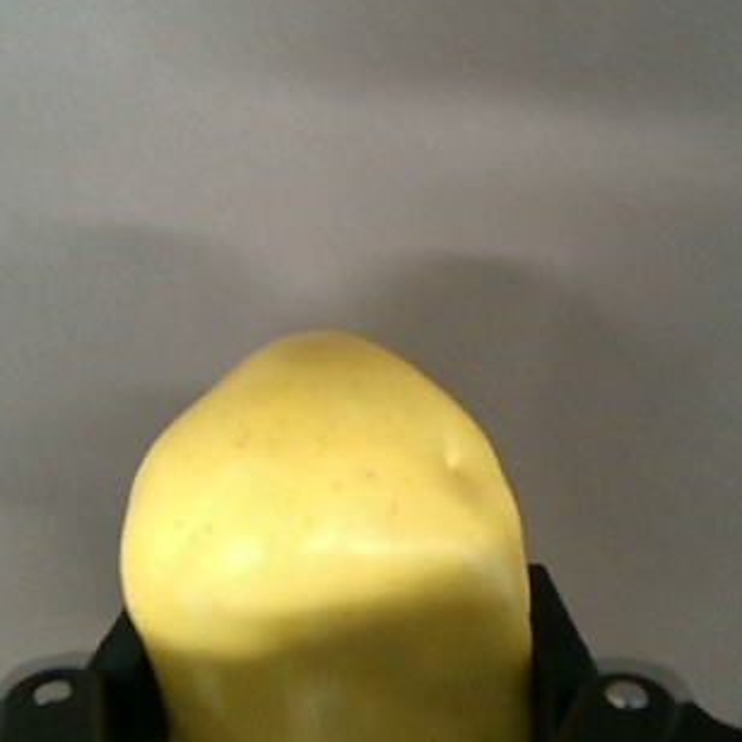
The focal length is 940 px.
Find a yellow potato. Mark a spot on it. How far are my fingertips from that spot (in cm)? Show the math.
Where the fingertips would meet: pixel (353, 647), depth ≈ 16.4 cm
Yellow potato: pixel (326, 567), depth ≈ 11.6 cm
Forward = object depth - fingertip depth = 11.6 - 16.4 = -4.8 cm
Right of the fingertips ≈ 0.0 cm
Down from the fingertips ≈ -2.8 cm
Total distance = √(forward² + right² + down²) = √((-4.8)² + 0.0² + (-2.8)²) = 5.6 cm
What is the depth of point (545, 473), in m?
0.180
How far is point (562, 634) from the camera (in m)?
0.133
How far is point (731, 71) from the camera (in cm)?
15.2
